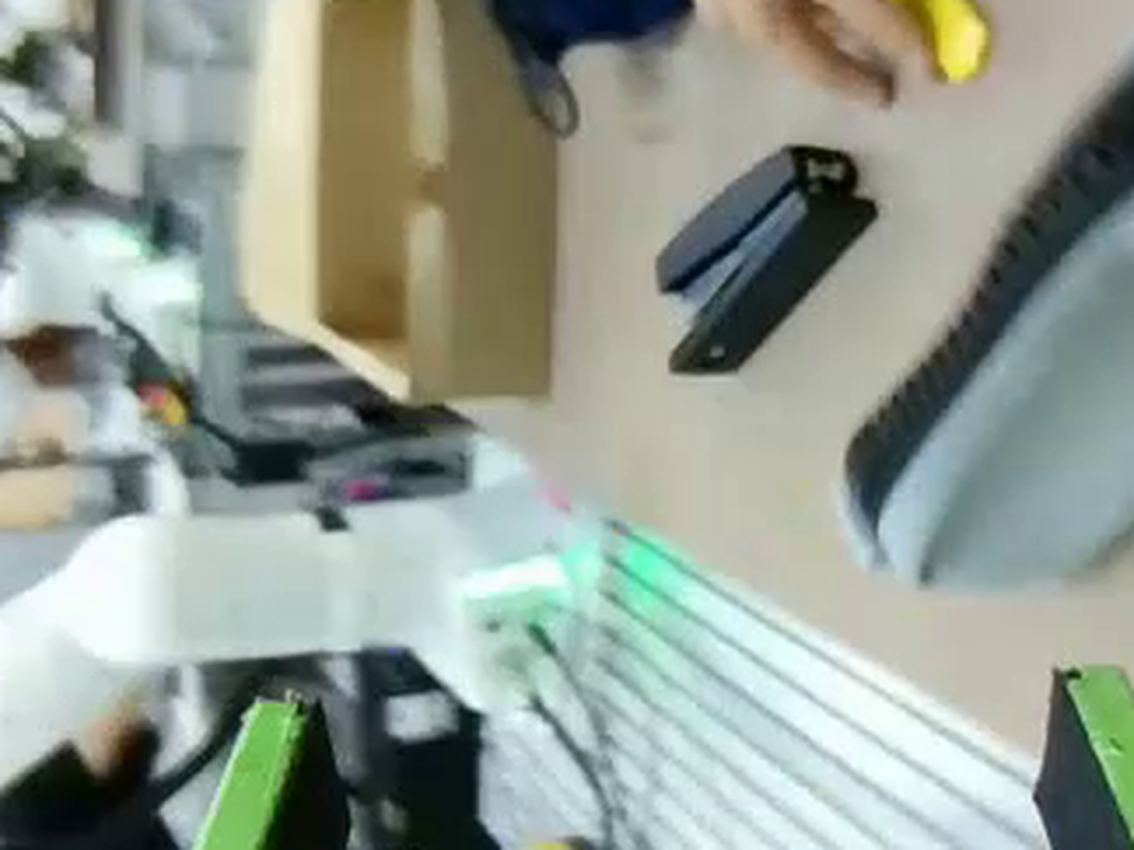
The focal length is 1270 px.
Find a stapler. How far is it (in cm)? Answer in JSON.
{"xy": [789, 218], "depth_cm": 46.4}
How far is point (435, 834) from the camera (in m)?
2.359
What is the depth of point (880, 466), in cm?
33.8
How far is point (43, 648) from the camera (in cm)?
85.1
